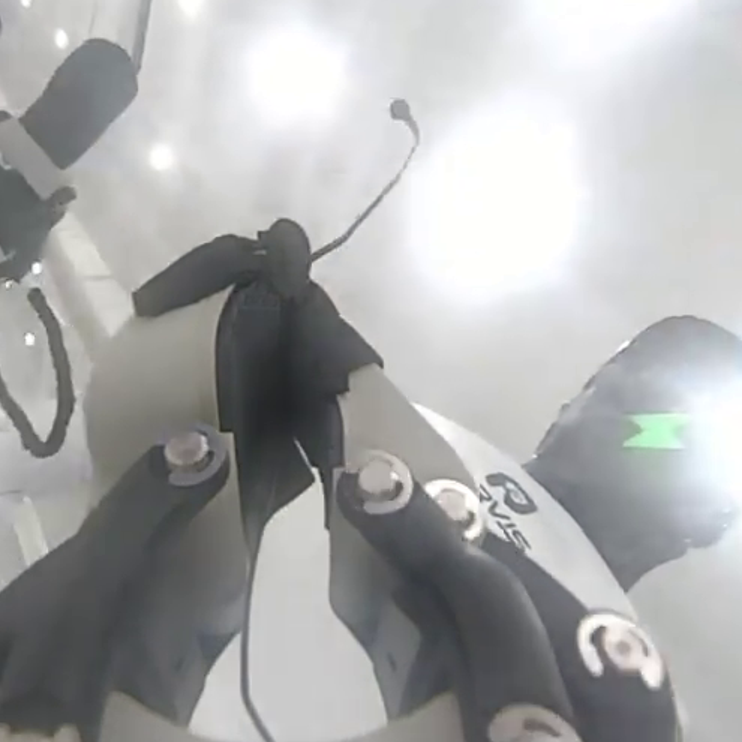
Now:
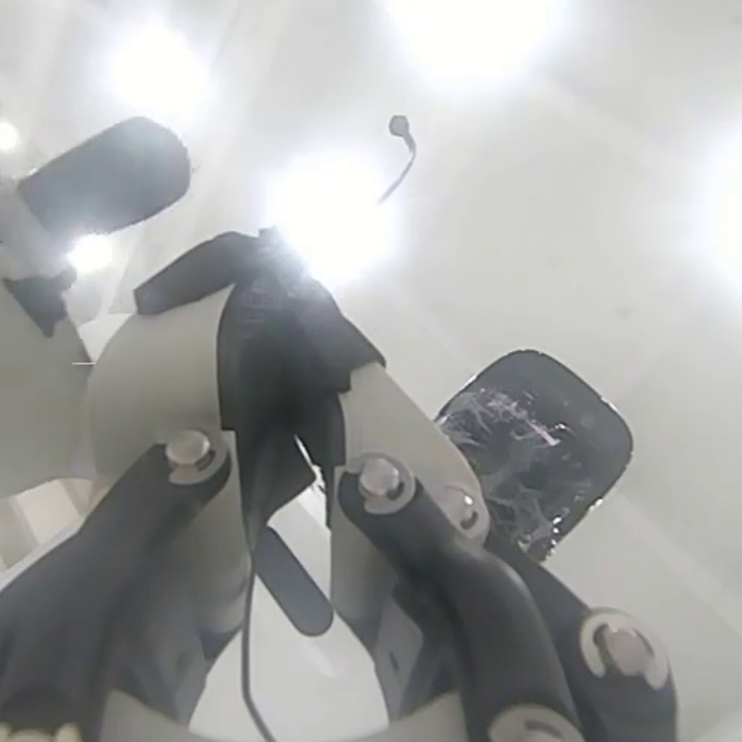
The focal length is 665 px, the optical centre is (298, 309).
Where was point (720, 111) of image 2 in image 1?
out of view
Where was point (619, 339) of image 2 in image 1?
out of view
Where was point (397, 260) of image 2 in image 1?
[555, 238]
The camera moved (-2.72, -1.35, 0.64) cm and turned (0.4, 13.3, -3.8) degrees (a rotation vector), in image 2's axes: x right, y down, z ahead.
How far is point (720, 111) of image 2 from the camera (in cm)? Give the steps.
Same point in image 1: out of view, so can't triangulate
Depth: about 352.9 cm
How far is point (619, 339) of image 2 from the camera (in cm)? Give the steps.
Same point in image 1: out of view, so can't triangulate
Depth: about 383.8 cm
